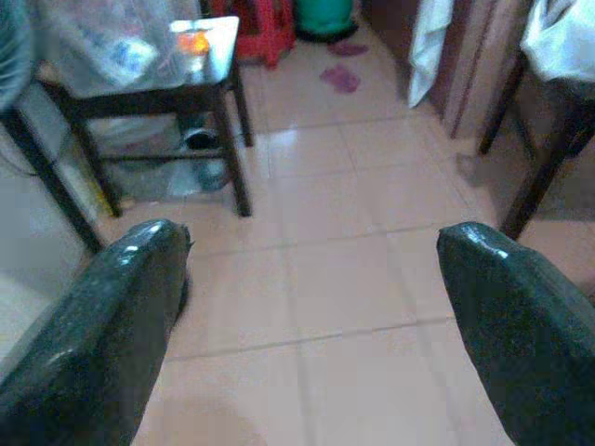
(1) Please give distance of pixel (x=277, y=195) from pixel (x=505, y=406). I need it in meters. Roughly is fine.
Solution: 1.05 meters
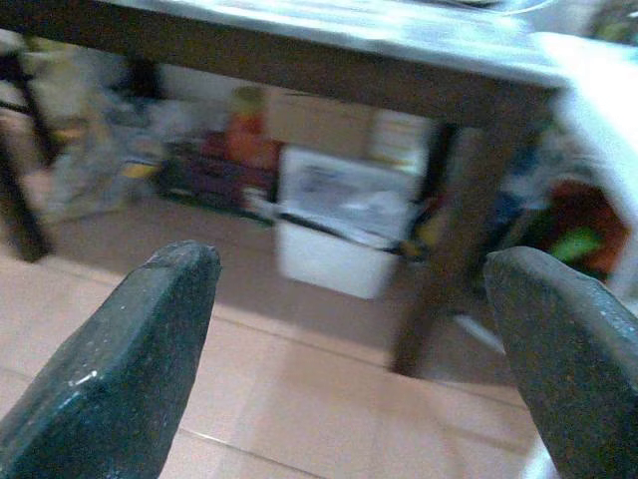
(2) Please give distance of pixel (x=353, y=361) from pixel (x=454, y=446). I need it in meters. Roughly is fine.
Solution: 0.27 meters
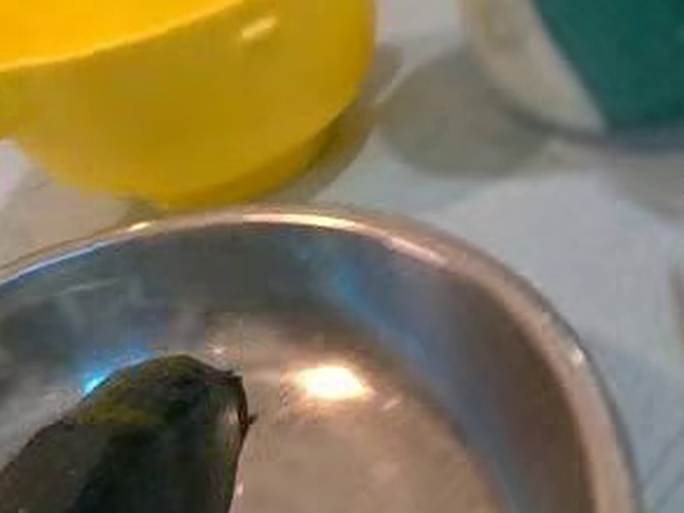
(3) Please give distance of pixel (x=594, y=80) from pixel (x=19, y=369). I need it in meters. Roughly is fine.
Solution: 0.15 meters
